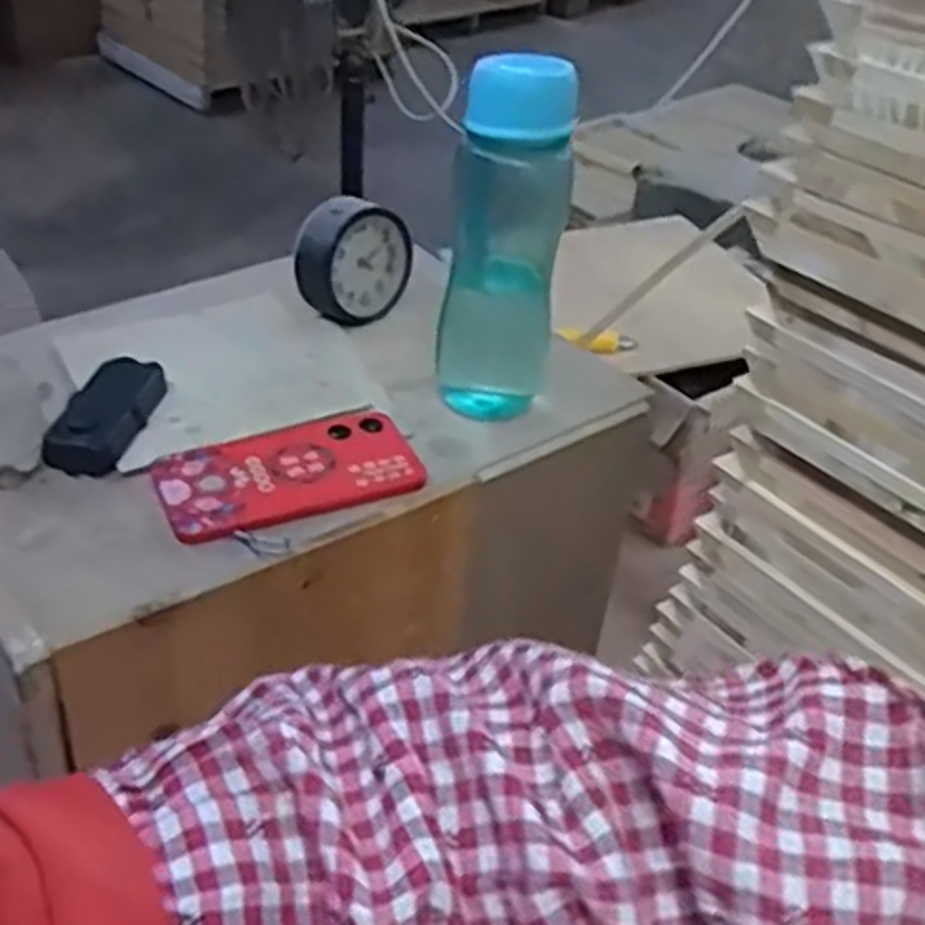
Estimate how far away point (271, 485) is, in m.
0.68
